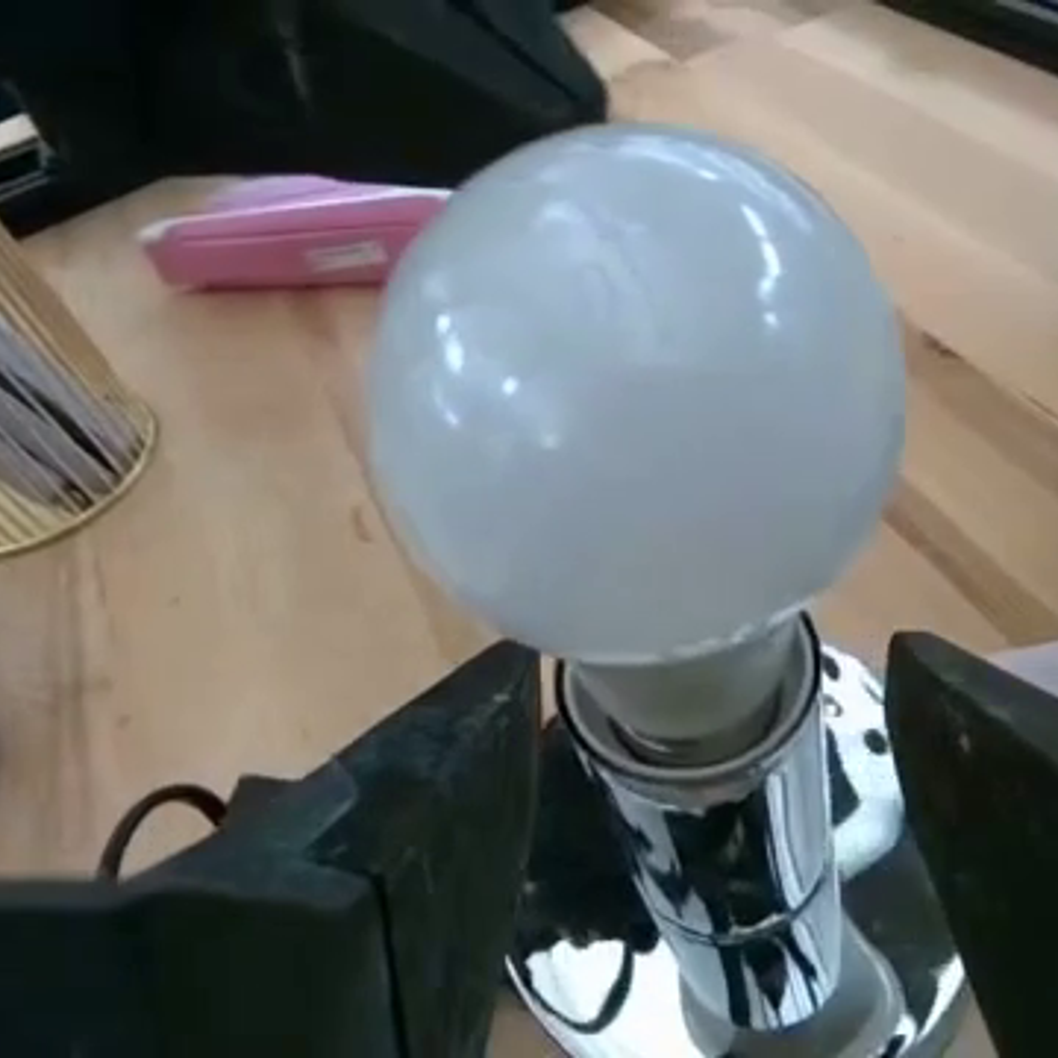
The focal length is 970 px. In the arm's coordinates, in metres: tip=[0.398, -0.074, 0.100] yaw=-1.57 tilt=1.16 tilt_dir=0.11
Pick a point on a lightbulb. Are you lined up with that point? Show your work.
Lightbulb: pixel (636, 383)
Going straight down, the gripper lands at: (723, 695)
Offset right in the image ≈ 0.000 m
Offset up in the image ≈ -0.004 m
Image right, in the arm's axes = (cos(yaw), sin(yaw)) = (cos(-1.57), sin(-1.57)) = (0.001, -1.000)
Image up, in the arm's axes = (-sin(yaw), cos(yaw)) = (1.000, 0.001)
Move = offset right · image right + offset up · image up = 0.000 · (0.001, -1.000) + (-0.004) · (1.000, 0.001) = (-0.004, 0.000) m
Target = tip + move = (0.398, -0.074) + (-0.004, 0.000) = (0.394, -0.074) m
Distance to move = √((-0.004)² + 0.000²) = 0.004 m
Lined up (within 0.02 m)? 0.004 < 0.02, so yes
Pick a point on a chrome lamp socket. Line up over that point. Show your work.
Chrome lamp socket: pixel (706, 839)
Going straight down, the gripper lands at: (723, 695)
Offset right in the image ≈ -0.006 m
Offset up in the image ≈ -0.007 m
Image right, in the arm's axes = (cos(yaw), sin(yaw)) = (cos(-1.57), sin(-1.57)) = (0.001, -1.000)
Image up, in the arm's axes = (-sin(yaw), cos(yaw)) = (1.000, 0.001)
Move = offset right · image right + offset up · image up = -0.006 · (0.001, -1.000) + (-0.007) · (1.000, 0.001) = (-0.007, 0.006) m
Target = tip + move = (0.398, -0.074) + (-0.007, 0.006) = (0.391, -0.068) m
Distance to move = √((-0.007)² + 0.006²) = 0.009 m
Lined up to begin with (within 0.02 m)? 0.009 < 0.02, so yes
